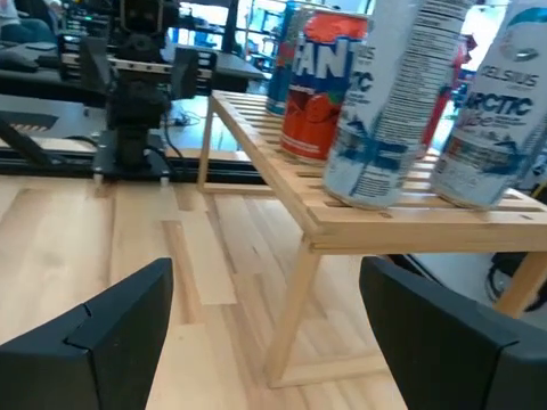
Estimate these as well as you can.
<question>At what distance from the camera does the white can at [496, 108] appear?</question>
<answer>28.3 cm.</answer>
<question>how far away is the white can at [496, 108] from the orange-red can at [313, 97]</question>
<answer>13.2 cm.</answer>
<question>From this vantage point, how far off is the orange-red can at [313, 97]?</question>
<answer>31.0 cm.</answer>
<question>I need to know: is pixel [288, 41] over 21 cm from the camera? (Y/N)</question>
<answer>Y.</answer>
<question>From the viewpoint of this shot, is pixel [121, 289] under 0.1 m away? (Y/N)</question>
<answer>Y.</answer>
